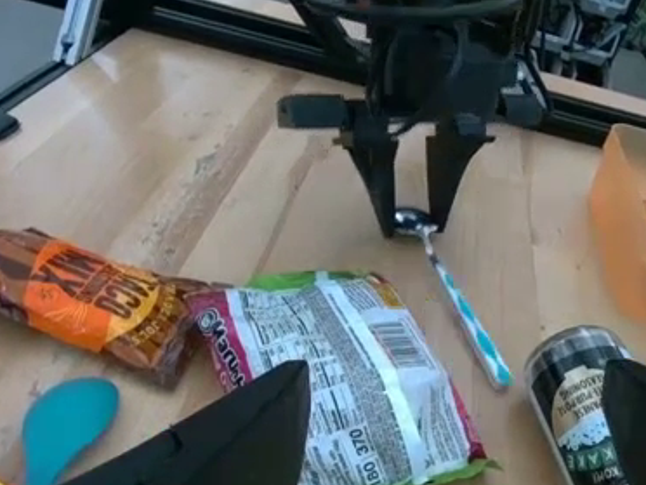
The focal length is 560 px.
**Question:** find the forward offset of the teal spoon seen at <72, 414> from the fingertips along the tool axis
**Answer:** 4.8 inches.

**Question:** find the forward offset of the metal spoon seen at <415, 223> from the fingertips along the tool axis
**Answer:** 12.0 inches.

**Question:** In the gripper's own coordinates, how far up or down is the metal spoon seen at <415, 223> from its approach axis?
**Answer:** Down: 1.9 inches.

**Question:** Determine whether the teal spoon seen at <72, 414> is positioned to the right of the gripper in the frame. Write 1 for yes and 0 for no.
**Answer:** 0

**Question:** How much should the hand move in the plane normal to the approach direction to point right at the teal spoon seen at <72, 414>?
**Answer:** Left: 6.3 inches / down: 3.5 inches.

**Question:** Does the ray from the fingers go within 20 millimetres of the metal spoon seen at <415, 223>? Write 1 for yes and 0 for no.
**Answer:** 0

